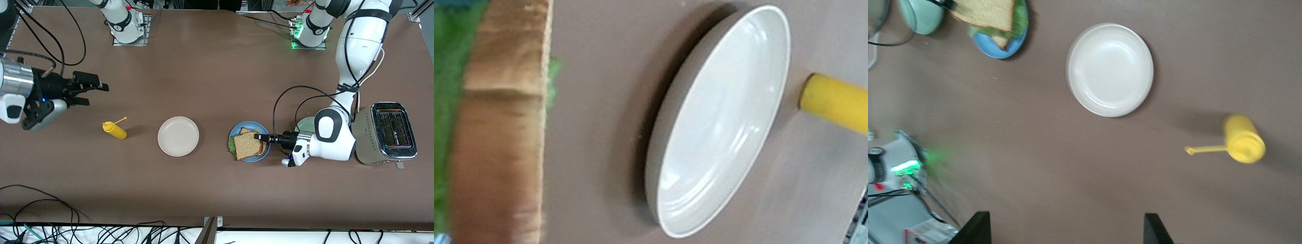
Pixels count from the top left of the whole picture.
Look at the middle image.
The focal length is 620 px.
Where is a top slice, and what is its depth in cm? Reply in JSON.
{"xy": [500, 190], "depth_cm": 10.4}
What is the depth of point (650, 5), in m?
0.39
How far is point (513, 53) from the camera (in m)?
0.12
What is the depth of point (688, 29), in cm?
44.0
